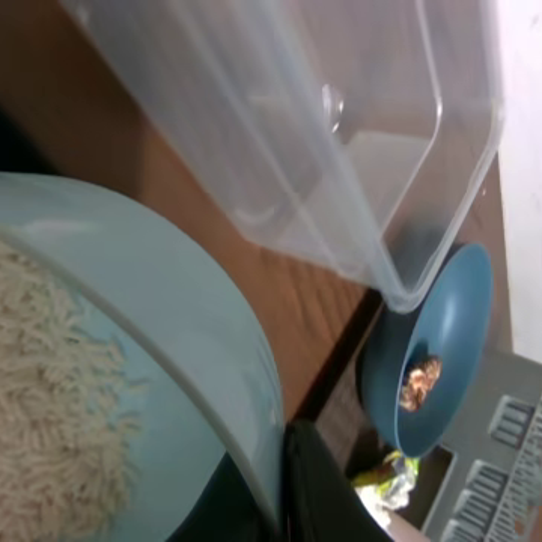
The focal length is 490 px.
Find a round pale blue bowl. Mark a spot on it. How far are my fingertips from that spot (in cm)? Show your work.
Where the fingertips would meet: pixel (272, 445), depth: about 9.5 cm
Round pale blue bowl: pixel (443, 330), depth: about 50.6 cm
Forward = object depth - fingertip depth = 50.6 - 9.5 = 41.1 cm
Right of the fingertips: about 17.2 cm
Down from the fingertips: about 2.7 cm
Distance = sqrt(forward^2 + right^2 + down^2) = sqrt(41.1^2 + 17.2^2 + 2.7^2) = 44.6 cm
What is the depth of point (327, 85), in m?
0.295
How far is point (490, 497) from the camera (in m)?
0.581
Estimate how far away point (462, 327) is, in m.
0.504
